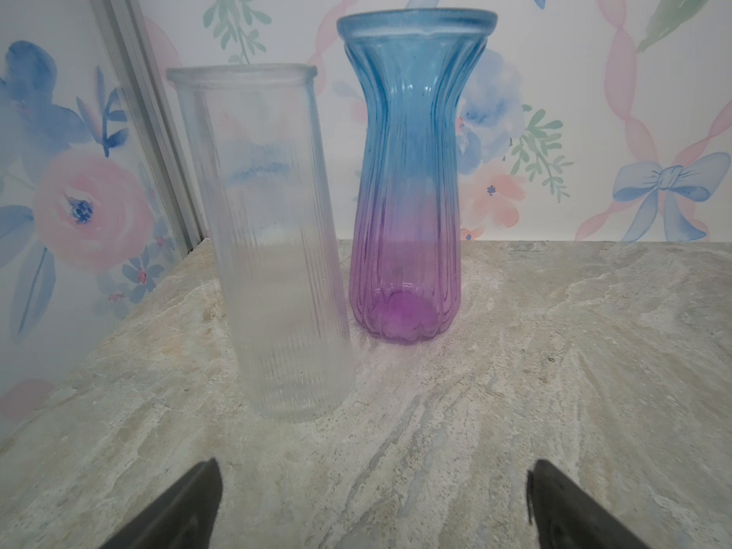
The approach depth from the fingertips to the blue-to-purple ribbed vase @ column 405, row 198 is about 18 centimetres.
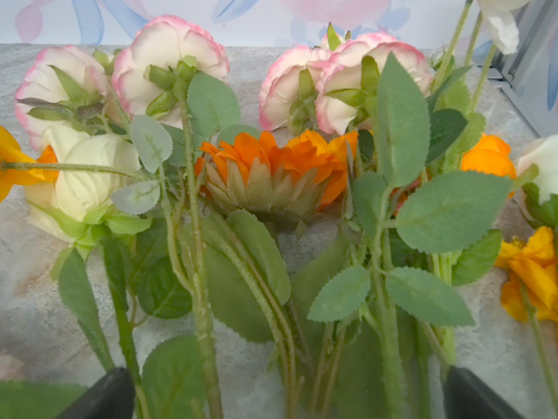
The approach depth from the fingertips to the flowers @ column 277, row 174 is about 9 centimetres.
